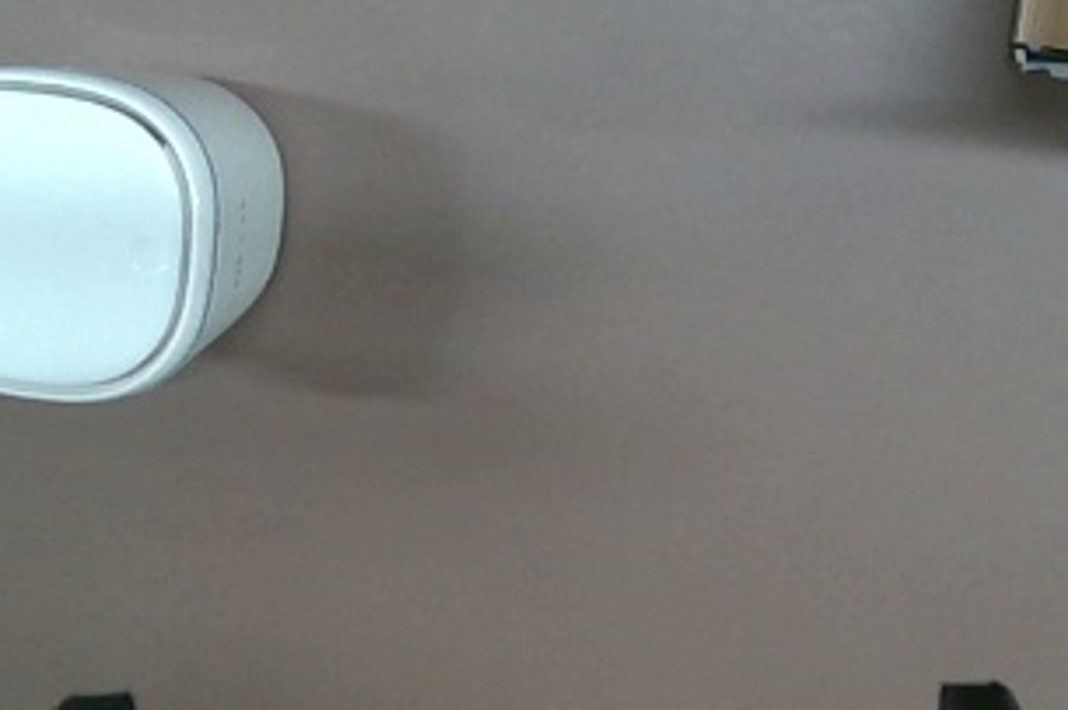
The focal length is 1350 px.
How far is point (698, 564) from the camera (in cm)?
67.2
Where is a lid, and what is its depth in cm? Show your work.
Location: (36, 243)
Opposite edges: (40, 85), (40, 393)
Span in pixels = 393 - 85 = 308 px
Physical span ~ 12.2 cm
Depth = focal length * physical span / span in pixels = 1350 * 12.2 / 308 = 53.5 cm
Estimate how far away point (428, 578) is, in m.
0.68
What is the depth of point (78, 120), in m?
0.52
